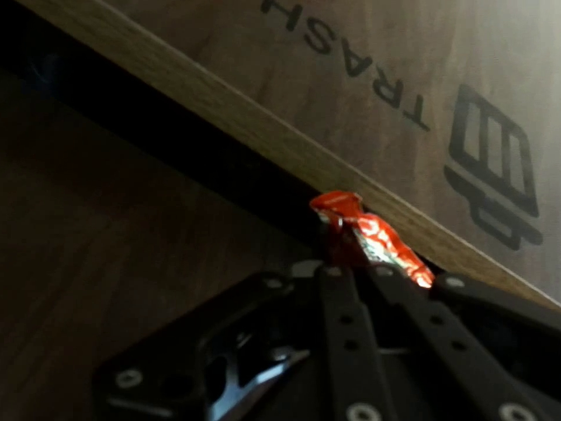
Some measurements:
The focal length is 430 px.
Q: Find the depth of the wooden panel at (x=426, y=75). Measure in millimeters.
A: I'd say 197 mm.
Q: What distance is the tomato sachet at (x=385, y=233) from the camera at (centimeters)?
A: Roughly 14.6 cm.
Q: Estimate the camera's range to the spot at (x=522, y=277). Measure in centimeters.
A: 17.5 cm, roughly.
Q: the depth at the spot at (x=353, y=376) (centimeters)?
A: Close to 7.7 cm.
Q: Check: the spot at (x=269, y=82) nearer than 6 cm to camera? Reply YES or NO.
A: NO
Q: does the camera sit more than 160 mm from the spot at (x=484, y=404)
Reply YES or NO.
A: NO
